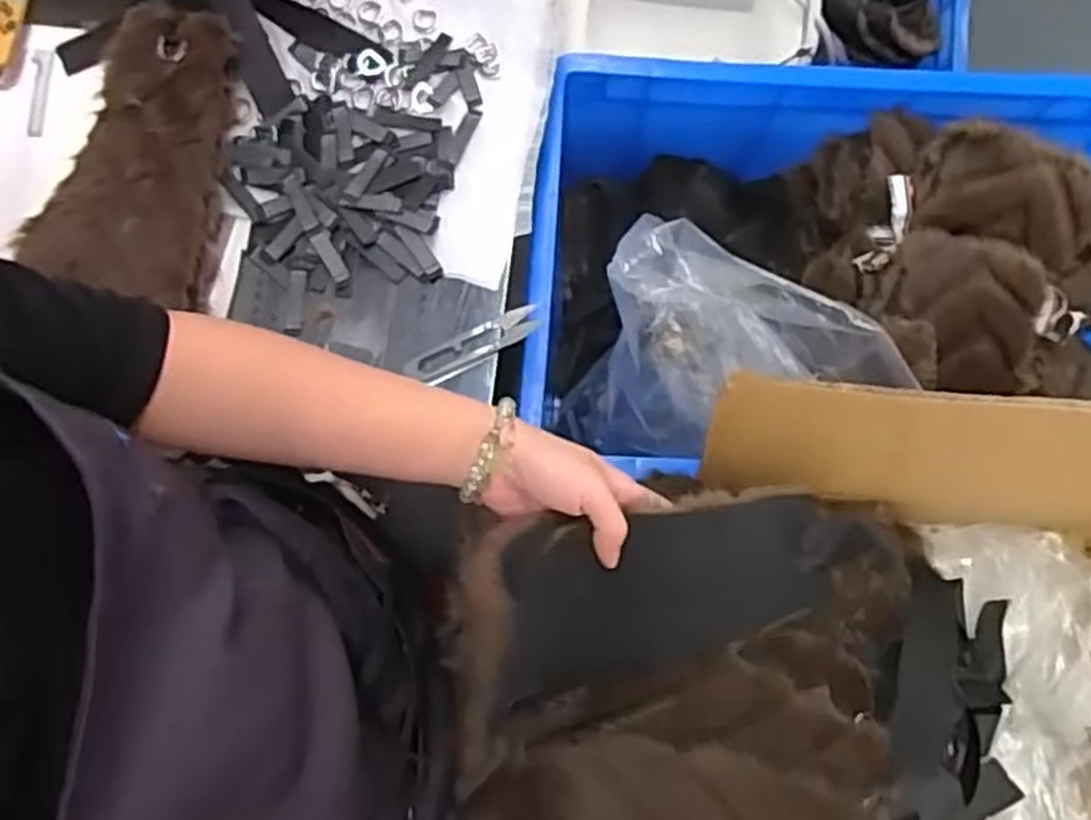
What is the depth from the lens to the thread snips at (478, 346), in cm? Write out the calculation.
Edges: (408, 376), (535, 311)
Actual span across the view: about 10.0 cm
Span in pixels = sqrt((535 - 408)^2 + (376 - 311)^2) = 143 px
Focal length: about 830 px
Distance = focal length * actual span / span in pixels = 830 * 10.0 / 143 = 58.0 cm
